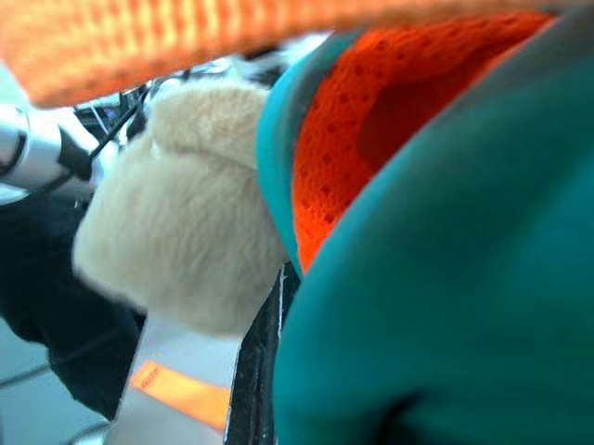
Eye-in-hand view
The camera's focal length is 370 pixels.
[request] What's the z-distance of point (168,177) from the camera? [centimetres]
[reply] Roughly 9.0 centimetres.
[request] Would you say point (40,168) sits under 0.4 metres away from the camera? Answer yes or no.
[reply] Yes.
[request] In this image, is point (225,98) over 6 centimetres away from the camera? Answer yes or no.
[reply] Yes.
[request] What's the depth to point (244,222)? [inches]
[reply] Roughly 3.5 inches.
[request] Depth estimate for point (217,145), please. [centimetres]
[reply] Roughly 8.9 centimetres.
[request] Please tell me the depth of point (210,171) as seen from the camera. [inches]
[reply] Roughly 3.5 inches.
